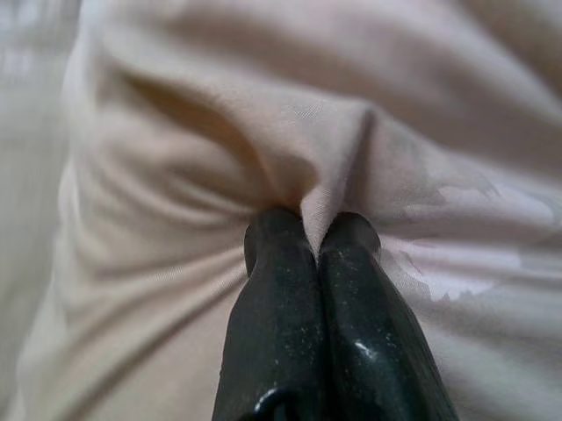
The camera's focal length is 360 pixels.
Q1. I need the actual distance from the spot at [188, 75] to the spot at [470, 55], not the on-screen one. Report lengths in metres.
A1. 0.072 metres

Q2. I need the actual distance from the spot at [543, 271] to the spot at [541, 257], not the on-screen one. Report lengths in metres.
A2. 0.004 metres

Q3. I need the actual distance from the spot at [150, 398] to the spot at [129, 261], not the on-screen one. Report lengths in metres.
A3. 0.043 metres

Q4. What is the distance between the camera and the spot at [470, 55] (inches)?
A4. 3.5 inches

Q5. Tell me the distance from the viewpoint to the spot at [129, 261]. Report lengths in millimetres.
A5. 111 millimetres

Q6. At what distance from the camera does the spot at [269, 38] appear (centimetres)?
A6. 8.7 centimetres

